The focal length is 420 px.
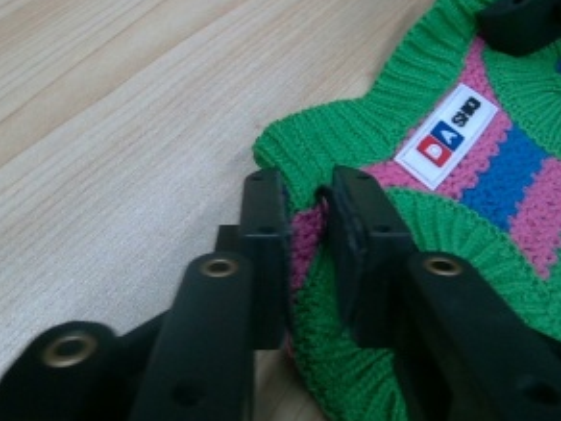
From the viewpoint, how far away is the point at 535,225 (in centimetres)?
10.4

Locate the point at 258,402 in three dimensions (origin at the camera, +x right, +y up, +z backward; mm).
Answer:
(-5, -45, -97)

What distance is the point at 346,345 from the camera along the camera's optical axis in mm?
88

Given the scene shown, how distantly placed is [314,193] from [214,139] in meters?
0.040

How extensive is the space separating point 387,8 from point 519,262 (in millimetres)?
105

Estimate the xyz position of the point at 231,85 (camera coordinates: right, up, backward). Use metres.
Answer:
(-0.016, 0.040, -0.133)

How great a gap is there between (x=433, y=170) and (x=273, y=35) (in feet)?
0.245

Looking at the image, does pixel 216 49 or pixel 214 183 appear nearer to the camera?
pixel 214 183

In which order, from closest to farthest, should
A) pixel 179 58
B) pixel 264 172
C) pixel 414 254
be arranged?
pixel 414 254, pixel 264 172, pixel 179 58

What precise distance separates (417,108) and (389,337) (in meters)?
0.067

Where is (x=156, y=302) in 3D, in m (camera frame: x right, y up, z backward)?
(-0.031, -0.023, -0.103)

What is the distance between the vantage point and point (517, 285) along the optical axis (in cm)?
9.6

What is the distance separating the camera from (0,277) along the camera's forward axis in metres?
0.102

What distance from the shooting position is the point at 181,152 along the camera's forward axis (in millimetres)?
122

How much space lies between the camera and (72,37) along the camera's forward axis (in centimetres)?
13.6

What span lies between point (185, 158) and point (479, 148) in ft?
0.267

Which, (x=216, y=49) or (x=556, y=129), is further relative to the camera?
(x=216, y=49)

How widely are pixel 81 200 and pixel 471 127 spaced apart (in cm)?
10.9

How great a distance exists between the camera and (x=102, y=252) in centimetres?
10.7

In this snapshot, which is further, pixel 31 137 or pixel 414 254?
pixel 31 137

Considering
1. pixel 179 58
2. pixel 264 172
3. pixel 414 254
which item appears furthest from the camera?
pixel 179 58

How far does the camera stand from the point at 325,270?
95 millimetres

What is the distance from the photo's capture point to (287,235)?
0.266 feet
